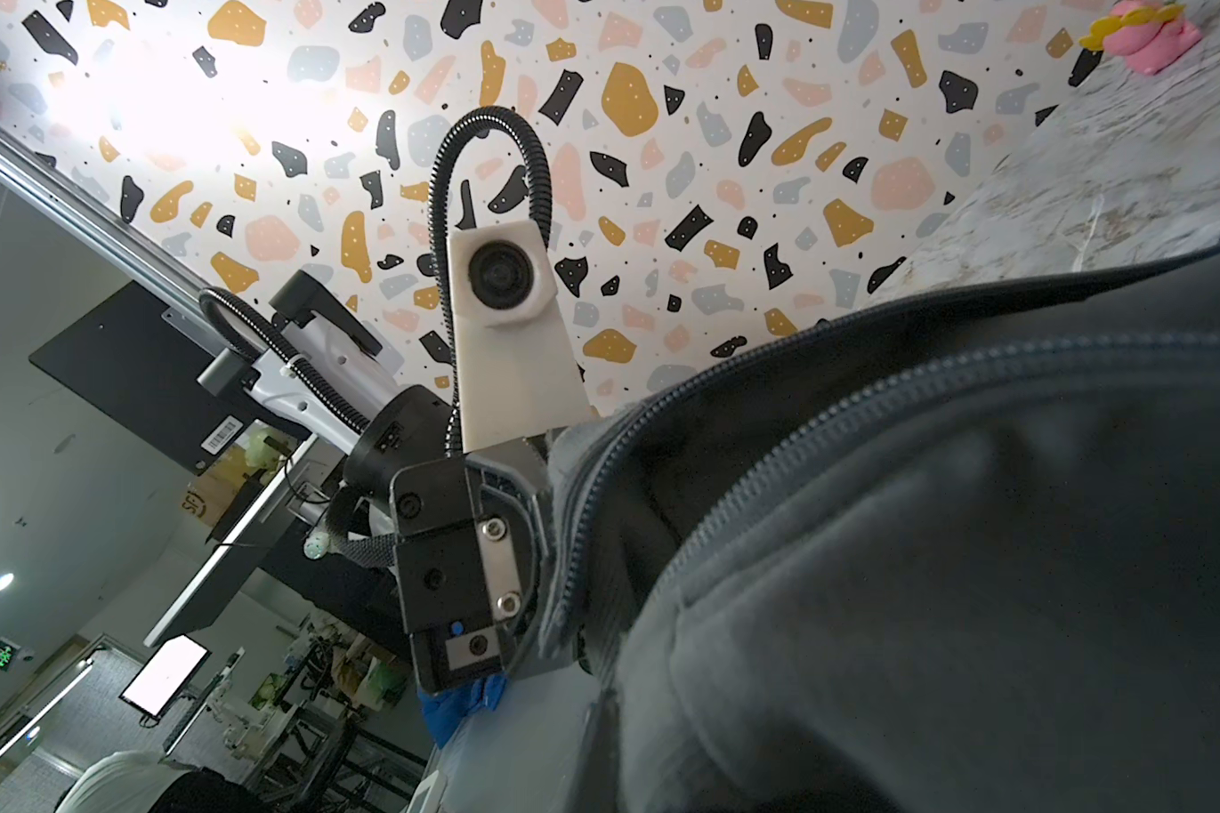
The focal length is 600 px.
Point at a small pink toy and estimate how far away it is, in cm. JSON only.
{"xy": [1146, 32], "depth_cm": 41.5}
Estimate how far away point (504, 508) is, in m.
0.185
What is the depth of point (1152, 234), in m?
0.345
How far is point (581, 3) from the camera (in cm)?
59.3
